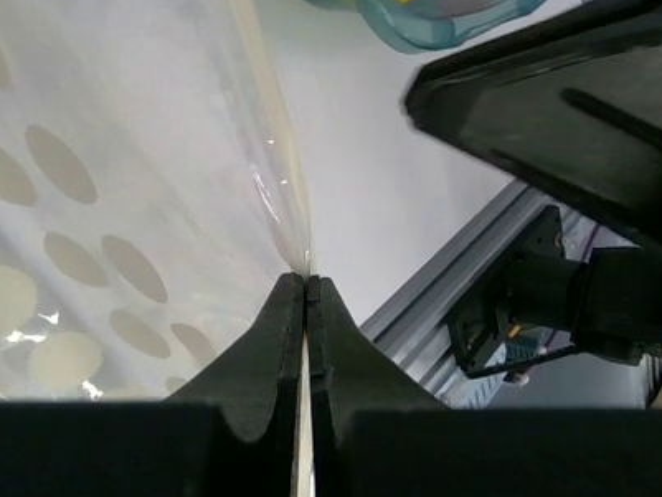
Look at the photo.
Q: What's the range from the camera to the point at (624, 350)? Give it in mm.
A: approx. 504 mm
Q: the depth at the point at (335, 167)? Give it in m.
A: approx. 0.413 m
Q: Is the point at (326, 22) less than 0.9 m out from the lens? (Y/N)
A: Y
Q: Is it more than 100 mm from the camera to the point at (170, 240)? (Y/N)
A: Y
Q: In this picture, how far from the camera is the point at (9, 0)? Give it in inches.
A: approx. 10.1 in
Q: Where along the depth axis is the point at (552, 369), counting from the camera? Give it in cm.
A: approx. 69.9 cm
